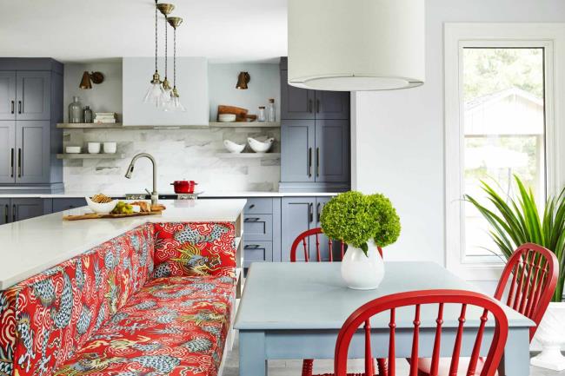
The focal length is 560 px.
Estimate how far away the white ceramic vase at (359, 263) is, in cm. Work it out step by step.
Endpoints: (369, 239), (369, 289)
Physical size ≈ 18.5 cm
Apparent size = 289 − 239 = 50 px
Depth = focal length × physical size ÷ apparent size = 560 × 18.5 ÷ 50 = 207.2 cm
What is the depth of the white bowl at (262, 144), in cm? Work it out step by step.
Endpoints: (247, 140), (273, 141)
Physical size ≈ 31.6 cm
Apparent size = √((273 − 247)² + (141 − 140)²) = 26 px
Depth = focal length × physical size ÷ apparent size = 560 × 31.6 ÷ 26 = 680.6 cm
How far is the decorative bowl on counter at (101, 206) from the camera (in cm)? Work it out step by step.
Endpoints: (85, 197), (118, 200)
Physical size ≈ 20.7 cm
Apparent size = √((118 − 85)² + (200 − 197)²) = 33 px
Depth = focal length × physical size ÷ apparent size = 560 × 20.7 ÷ 33 = 351.3 cm
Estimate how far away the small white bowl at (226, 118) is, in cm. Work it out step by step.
Endpoints: (218, 118), (236, 118)
Physical size ≈ 21.7 cm
Apparent size = 236 − 218 = 18 px
Depth = focal length × physical size ÷ apparent size = 560 × 21.7 ÷ 18 = 675.1 cm
